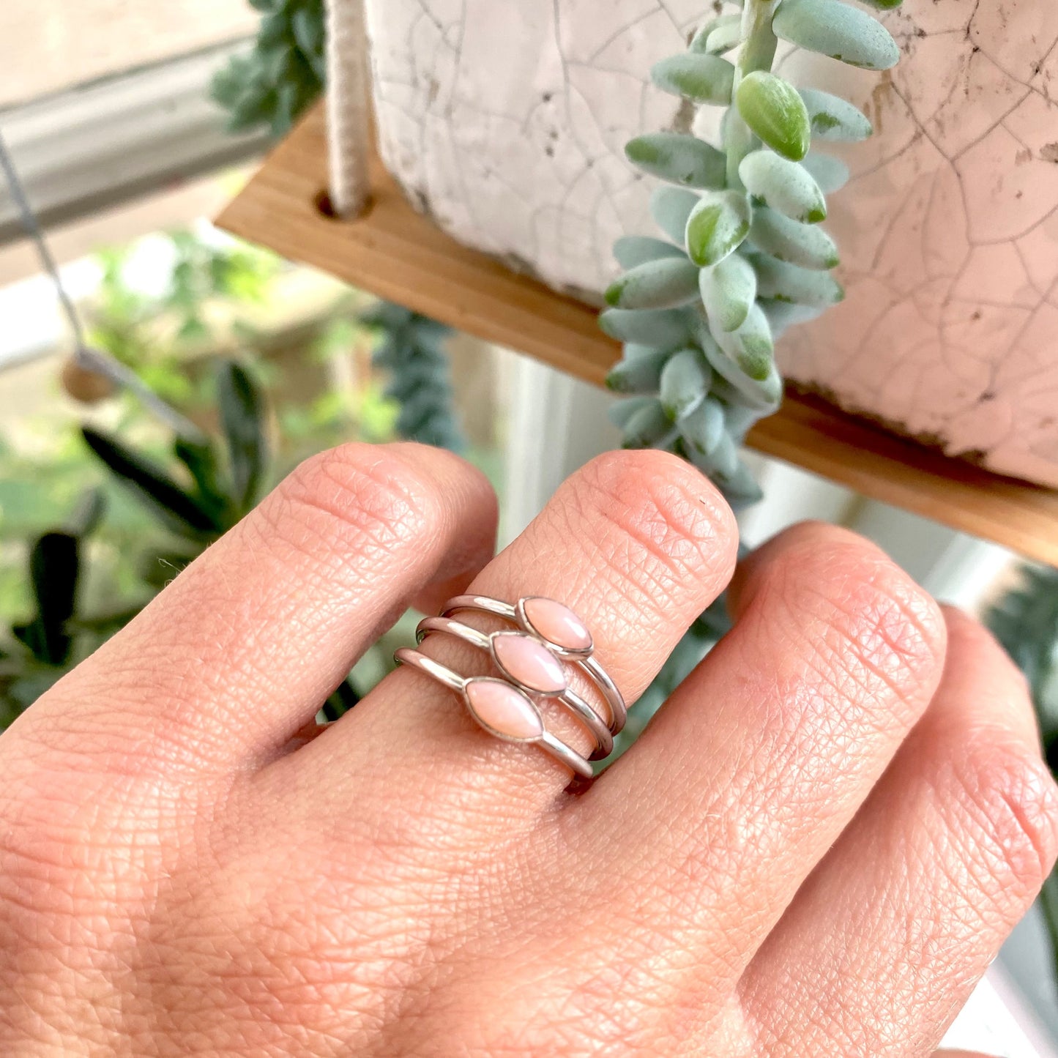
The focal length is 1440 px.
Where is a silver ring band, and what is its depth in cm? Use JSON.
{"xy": [556, 695], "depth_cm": 12.3}
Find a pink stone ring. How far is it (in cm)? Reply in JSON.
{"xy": [526, 674], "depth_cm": 12.1}
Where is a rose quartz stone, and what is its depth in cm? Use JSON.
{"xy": [504, 709], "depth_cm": 12.2}
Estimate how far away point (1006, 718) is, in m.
0.145
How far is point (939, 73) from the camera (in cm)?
11.6
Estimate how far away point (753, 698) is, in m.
0.130
